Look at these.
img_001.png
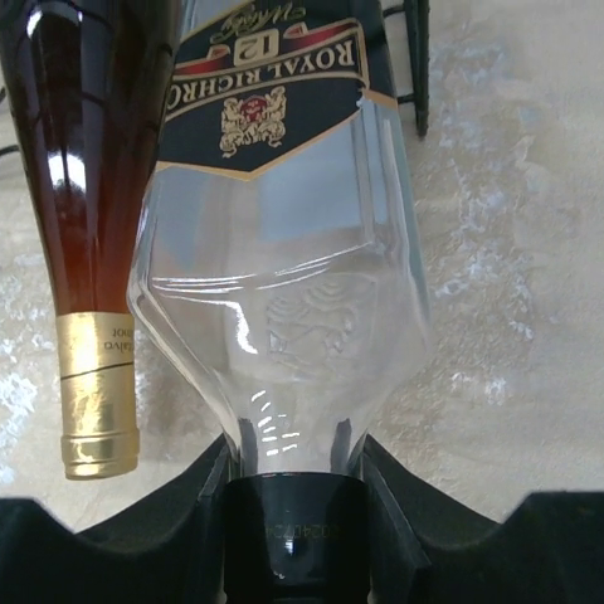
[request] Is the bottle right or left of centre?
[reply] Left
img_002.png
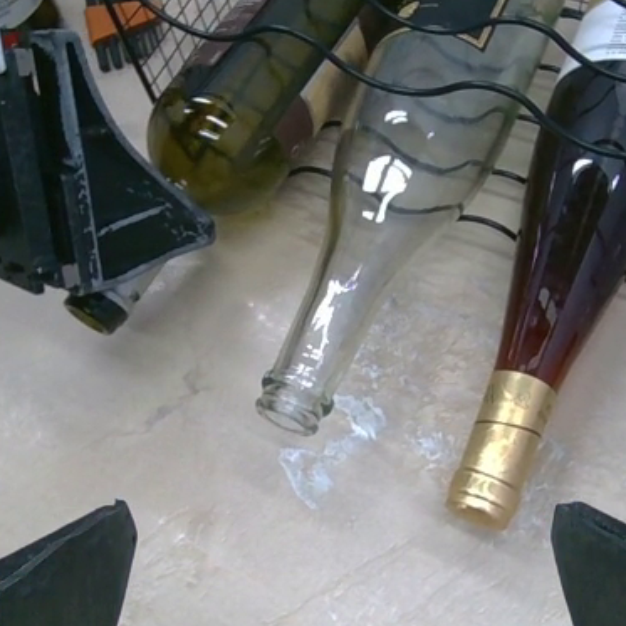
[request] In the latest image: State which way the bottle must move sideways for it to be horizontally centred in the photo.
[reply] Left
